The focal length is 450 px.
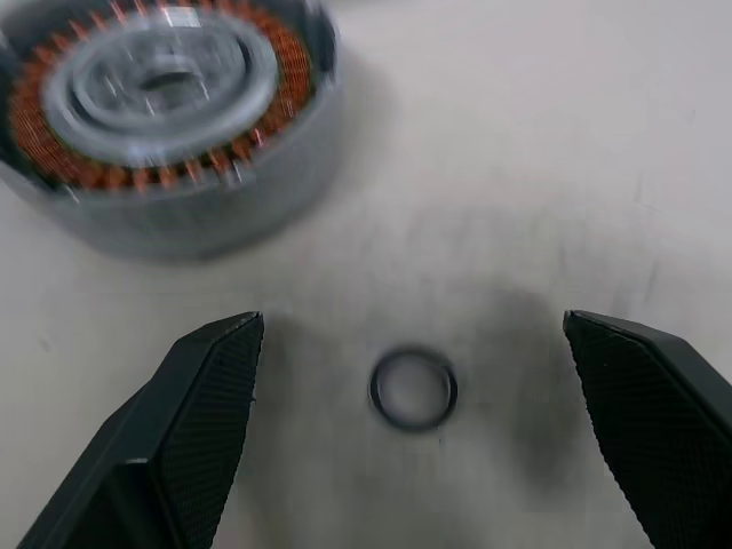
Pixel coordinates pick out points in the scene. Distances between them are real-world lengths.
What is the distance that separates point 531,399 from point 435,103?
0.096 m

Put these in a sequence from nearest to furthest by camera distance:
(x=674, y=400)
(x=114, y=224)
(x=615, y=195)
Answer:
(x=674, y=400) → (x=114, y=224) → (x=615, y=195)

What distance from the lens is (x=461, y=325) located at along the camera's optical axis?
0.110m

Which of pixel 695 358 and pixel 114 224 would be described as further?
pixel 114 224

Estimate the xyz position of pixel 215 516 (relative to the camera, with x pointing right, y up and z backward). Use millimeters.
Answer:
(-23, -38, -70)

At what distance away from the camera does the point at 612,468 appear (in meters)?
0.079

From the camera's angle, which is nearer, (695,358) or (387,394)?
(695,358)

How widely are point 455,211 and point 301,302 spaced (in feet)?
0.164

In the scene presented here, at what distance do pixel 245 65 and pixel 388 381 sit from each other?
0.298ft

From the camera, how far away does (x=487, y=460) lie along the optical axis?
0.095m

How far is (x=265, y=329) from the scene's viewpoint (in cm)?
10.9

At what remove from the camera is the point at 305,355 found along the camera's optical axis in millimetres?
106

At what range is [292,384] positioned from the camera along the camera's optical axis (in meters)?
0.103

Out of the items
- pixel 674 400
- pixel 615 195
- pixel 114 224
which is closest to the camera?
pixel 674 400

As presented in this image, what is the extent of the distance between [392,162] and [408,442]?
7.9 cm

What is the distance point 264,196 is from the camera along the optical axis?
0.108 metres

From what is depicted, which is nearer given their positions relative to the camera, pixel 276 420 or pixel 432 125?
pixel 276 420

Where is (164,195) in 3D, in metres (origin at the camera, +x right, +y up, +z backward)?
(-0.041, 0.016, -0.094)

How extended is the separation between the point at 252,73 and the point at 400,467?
105 mm

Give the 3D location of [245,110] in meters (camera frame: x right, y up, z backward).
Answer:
(-0.029, 0.041, -0.114)

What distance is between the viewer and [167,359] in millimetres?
71

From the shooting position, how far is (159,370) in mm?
68

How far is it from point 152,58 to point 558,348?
131mm
